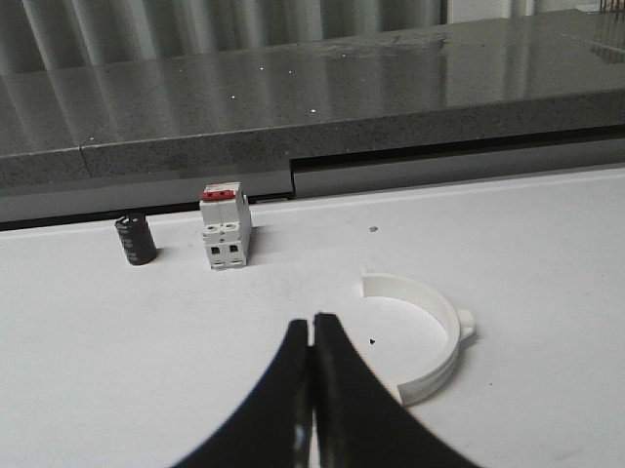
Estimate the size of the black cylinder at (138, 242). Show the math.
True size: about 5.2 cm
Edge pixels: (128, 215), (145, 262)
Size in pixels = sqrt((145 - 128)^2 + (262 - 215)^2) = 50 px
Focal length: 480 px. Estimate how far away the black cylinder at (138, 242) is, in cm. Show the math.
Depth = focal length * true size / size in pixels = 480 * 5.2 / 50 = 49.9 cm
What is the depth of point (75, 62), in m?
1.033
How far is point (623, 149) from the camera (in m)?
0.566
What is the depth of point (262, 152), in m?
0.537
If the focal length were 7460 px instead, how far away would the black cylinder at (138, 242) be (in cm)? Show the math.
Depth = focal length * true size / size in pixels = 7460 * 5.2 / 50 = 775.8 cm
